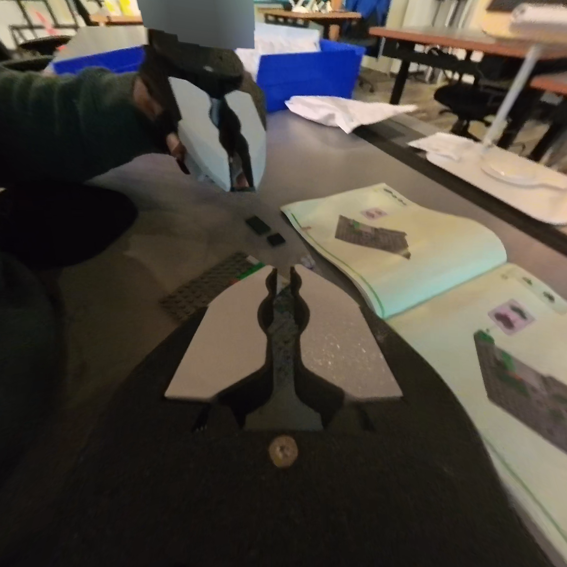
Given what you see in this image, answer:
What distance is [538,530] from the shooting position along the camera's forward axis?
0.415 ft

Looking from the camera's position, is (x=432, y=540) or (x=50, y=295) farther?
(x=50, y=295)

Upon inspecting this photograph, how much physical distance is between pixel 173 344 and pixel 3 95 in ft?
1.167

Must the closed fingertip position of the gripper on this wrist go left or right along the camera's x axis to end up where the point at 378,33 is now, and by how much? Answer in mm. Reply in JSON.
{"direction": "right", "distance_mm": 679}

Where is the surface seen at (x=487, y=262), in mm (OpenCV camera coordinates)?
(209, -22, 243)

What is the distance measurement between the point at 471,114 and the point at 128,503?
248.7cm

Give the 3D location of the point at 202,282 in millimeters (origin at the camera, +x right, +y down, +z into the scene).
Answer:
(-79, -1, 232)

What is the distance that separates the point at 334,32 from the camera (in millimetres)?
3136

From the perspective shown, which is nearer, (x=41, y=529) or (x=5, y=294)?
(x=41, y=529)

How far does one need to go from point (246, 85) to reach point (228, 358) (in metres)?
0.244

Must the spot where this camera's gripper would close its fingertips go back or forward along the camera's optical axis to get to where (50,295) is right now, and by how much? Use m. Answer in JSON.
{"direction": "forward", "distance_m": 0.076}

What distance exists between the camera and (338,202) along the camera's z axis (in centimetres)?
32.8

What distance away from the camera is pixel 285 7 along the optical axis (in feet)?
8.725

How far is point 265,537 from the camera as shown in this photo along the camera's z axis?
0.128 ft

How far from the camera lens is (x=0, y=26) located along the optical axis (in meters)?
3.364

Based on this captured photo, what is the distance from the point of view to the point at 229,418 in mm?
58

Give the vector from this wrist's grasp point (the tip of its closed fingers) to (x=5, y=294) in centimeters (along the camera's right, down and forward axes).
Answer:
(-21.2, 1.7, 3.7)

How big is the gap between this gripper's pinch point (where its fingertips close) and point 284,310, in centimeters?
7.1

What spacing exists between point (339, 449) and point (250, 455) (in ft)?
0.060

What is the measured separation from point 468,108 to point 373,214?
209.9cm

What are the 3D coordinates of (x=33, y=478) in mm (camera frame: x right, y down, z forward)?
(-143, 112, 137)

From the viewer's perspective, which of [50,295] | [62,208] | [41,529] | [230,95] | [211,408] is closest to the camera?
[211,408]

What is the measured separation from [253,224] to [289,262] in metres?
0.076

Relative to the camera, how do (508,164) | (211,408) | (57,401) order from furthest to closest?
1. (508,164)
2. (57,401)
3. (211,408)

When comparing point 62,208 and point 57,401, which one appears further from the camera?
point 62,208

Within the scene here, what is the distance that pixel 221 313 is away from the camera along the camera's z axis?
92mm

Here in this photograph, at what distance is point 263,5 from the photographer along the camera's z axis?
13.980ft
